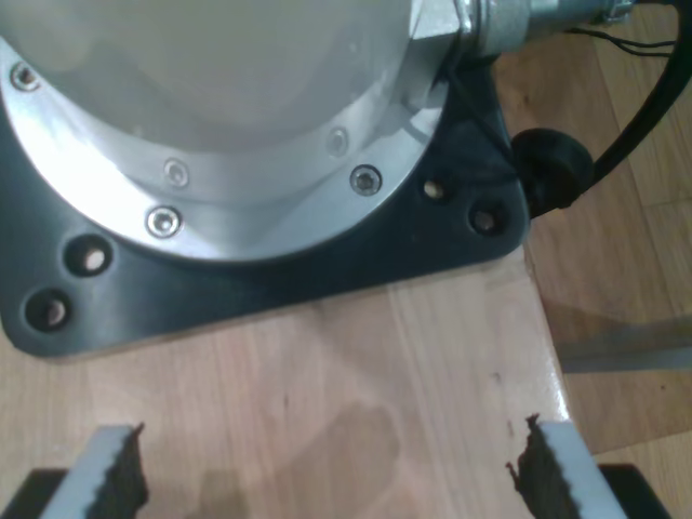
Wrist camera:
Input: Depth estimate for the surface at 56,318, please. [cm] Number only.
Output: 17.8
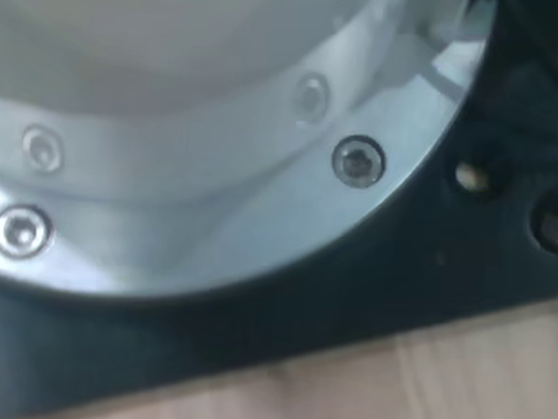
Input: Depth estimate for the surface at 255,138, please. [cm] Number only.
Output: 12.1
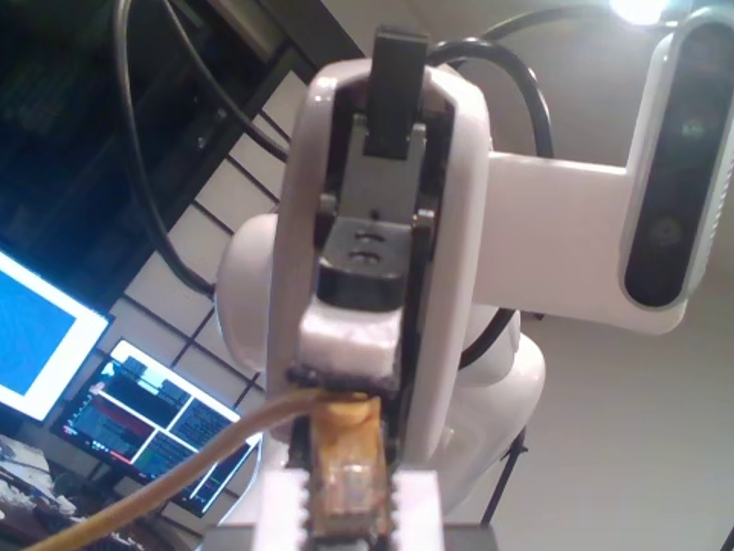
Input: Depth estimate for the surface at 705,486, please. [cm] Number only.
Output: 322.3
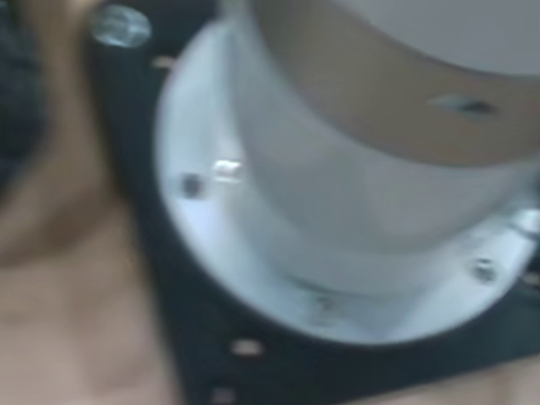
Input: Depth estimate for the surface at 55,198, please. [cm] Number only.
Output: 33.7
